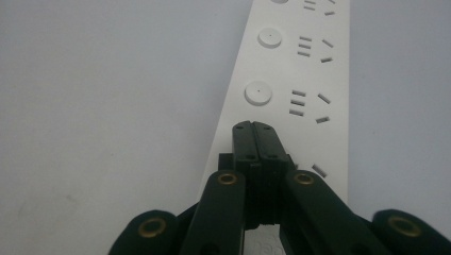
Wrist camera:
Is the round button at (257, 92) narrower than 3cm or not?
yes
how far and which way, in camera directions (left/right, up/down, forward/back), is the round button at (257, 92) from the power strip at (288, 90)?
left by 1.7cm, down by 0.2cm, back by 0.3cm
